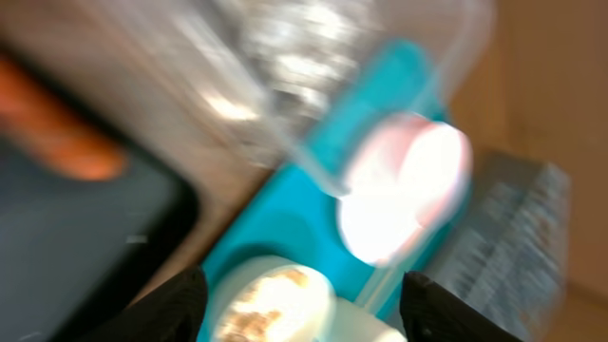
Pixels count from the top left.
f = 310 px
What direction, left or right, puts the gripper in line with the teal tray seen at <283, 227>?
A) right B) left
B) left
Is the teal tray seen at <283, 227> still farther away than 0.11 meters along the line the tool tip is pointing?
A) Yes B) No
A) Yes
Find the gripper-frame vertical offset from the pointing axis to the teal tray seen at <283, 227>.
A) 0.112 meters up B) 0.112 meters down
B) 0.112 meters down
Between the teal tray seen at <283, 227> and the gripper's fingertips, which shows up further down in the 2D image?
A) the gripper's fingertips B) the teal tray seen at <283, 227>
A) the gripper's fingertips
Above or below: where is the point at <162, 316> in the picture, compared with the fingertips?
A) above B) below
B) below
